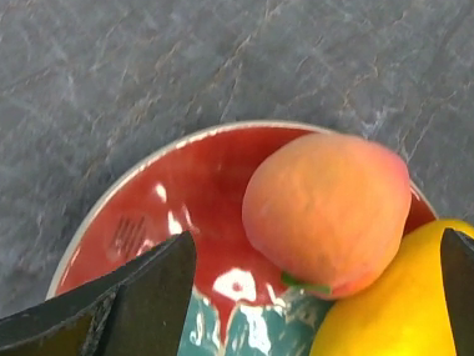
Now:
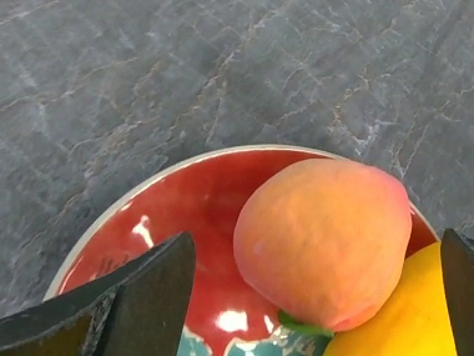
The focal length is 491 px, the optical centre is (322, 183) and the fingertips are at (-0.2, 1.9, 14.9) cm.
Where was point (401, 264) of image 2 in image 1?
[399, 233]
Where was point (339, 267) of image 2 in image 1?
[339, 230]
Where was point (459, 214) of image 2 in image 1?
[462, 201]
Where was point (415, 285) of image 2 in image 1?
[413, 258]
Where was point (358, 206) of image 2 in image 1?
[360, 176]
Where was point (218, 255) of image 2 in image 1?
[228, 223]
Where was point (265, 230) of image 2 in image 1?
[271, 194]
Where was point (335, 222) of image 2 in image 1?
[337, 189]
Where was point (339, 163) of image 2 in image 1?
[344, 138]
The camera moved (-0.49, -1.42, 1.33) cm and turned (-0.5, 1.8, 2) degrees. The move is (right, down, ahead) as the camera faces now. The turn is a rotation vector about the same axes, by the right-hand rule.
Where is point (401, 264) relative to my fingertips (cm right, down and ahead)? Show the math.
Match in image 1: (399, 233)
Lens distortion: small
Corrected for the turn = (399, 233) rotated by (0.5, -1.8, -2) degrees = (385, 226)
Disparity in y = 226 - 264 = -38 px
Pixels from centre = 226 - 183 = 43 px
Depth = (focal length * move down - pixels from centre * move ahead) / disparity = (491 * (-1.42) - 43 * 1.33) / (-38) = (-697.22 - 57.19) / (-38) = -754.41 / (-38) = 19.9 cm
Right of the camera = (x - centre x) * depth / focal length = (401 - 322) * 19.9 / 491 = 3.2 cm
Down from the camera = (y - centre y) * depth / focal length = (264 - 183) * 19.9 / 491 = 3.3 cm
Offset = (right, down, depth) - fingertips = (3.2, 3.3, 19.9) - (-0.2, 1.9, 14.9) = (3.4, 1.4, 5.0) cm
Would the fingertips close on that exact spot? no
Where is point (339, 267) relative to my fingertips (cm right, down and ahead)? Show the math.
Match in image 1: (339, 230)
Lens distortion: small
Corrected for the turn = (339, 230) rotated by (0.5, -1.8, -2) degrees = (325, 225)
Disparity in y = 225 - 267 = -42 px
Pixels from centre = 225 - 183 = 42 px
Depth = (focal length * move down - pixels from centre * move ahead) / disparity = (491 * (-1.42) - 42 * 1.33) / (-42) = (-697.22 - 55.86) / (-42) = -753.08 / (-42) = 17.9 cm
Right of the camera = (x - centre x) * depth / focal length = (339 - 322) * 17.9 / 491 = 0.6 cm
Down from the camera = (y - centre y) * depth / focal length = (267 - 183) * 17.9 / 491 = 3.1 cm
Offset = (right, down, depth) - fingertips = (0.6, 3.1, 17.9) - (-0.2, 1.9, 14.9) = (0.8, 1.2, 3.0) cm
Would the fingertips close on that exact spot? no
